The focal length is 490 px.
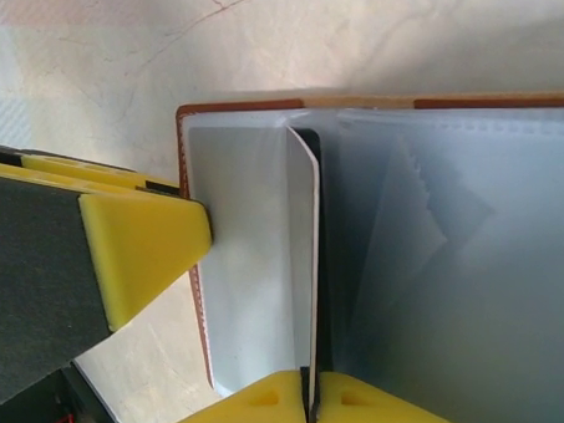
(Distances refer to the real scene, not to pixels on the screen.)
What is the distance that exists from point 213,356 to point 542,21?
0.136 metres

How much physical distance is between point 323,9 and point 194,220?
0.067 m

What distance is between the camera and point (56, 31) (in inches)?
10.12

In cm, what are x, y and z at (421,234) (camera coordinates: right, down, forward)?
(2.7, 0.4, 9.2)

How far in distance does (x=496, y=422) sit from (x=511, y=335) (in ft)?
0.060

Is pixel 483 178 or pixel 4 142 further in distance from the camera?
pixel 4 142

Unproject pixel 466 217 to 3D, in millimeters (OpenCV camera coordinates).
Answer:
(32, 1, 83)

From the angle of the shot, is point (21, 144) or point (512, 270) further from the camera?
point (21, 144)

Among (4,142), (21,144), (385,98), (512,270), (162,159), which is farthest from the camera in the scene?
(4,142)

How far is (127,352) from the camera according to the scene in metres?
0.286

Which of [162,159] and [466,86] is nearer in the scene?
[466,86]

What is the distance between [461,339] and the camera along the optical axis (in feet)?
0.291

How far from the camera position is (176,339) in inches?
8.76

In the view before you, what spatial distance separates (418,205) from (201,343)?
5.30 inches

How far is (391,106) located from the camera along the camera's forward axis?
0.099m

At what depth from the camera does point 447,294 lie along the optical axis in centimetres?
8.9

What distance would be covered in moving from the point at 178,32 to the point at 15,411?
14.08 inches

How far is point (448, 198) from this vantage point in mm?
86

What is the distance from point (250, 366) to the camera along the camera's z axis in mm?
146

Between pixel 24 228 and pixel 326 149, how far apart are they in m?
0.072

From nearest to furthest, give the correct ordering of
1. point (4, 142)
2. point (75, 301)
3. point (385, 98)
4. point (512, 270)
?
point (512, 270), point (385, 98), point (75, 301), point (4, 142)

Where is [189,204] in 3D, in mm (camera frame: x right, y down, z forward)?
(-26, -2, 140)

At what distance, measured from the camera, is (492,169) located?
3.07 inches
